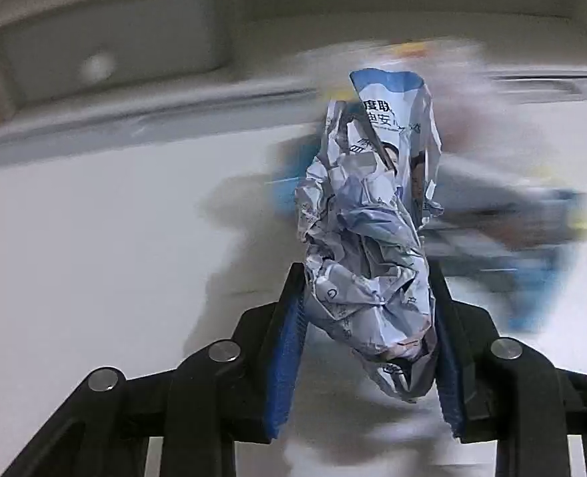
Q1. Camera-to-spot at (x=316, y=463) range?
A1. Around 16.4 cm.

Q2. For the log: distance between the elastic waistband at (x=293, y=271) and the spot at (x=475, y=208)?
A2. Not found.

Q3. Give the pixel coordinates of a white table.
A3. (x=59, y=273)

